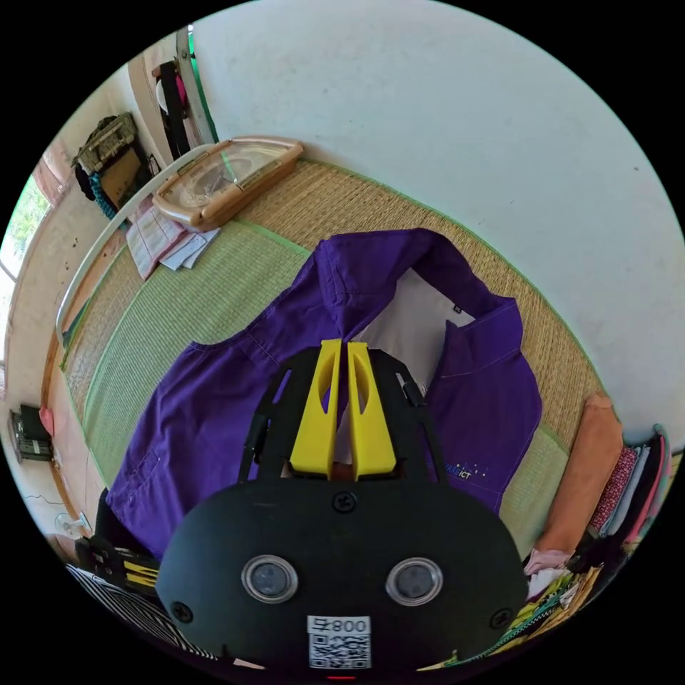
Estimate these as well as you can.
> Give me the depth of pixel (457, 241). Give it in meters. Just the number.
0.363
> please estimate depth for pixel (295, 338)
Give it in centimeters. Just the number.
30.2
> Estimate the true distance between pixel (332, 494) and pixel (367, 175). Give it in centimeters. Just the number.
59.6
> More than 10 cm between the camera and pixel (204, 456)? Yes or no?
Yes.
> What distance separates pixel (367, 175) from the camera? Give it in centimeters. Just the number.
39.7
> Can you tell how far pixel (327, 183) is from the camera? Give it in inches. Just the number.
15.6
